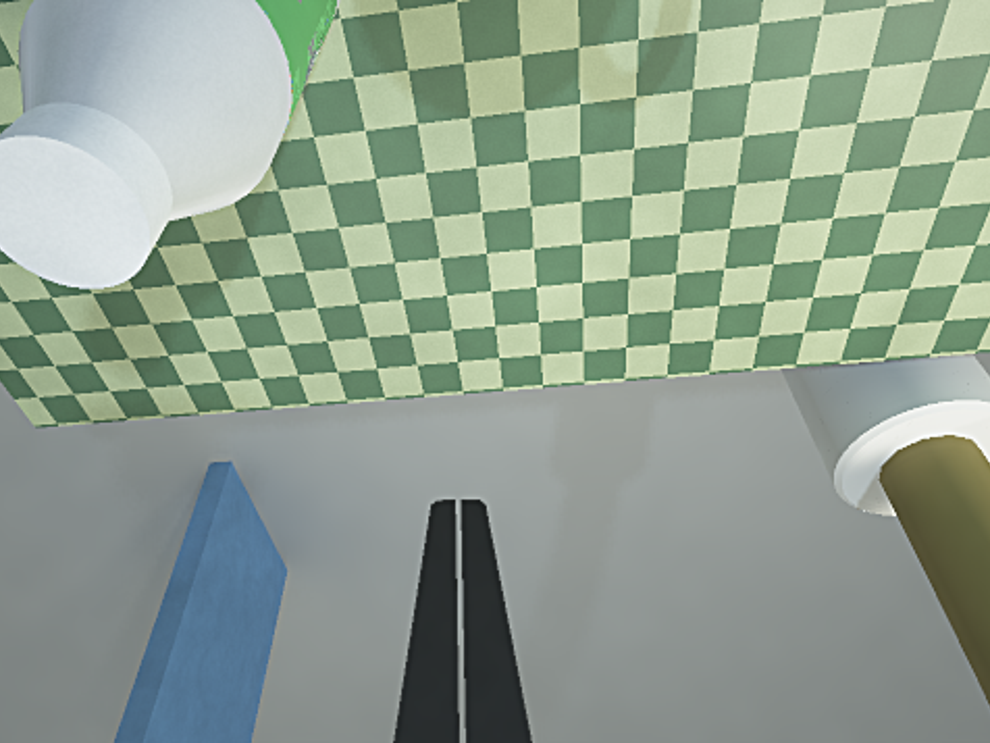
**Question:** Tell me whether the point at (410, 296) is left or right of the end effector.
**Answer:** left

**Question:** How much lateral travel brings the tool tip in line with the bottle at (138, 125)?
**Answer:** 58 millimetres left

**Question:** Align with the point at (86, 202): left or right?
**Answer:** left

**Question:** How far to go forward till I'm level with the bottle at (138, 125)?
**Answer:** approximately 52 millimetres

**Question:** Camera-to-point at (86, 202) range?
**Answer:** approximately 124 millimetres

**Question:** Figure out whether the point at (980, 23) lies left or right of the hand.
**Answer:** right

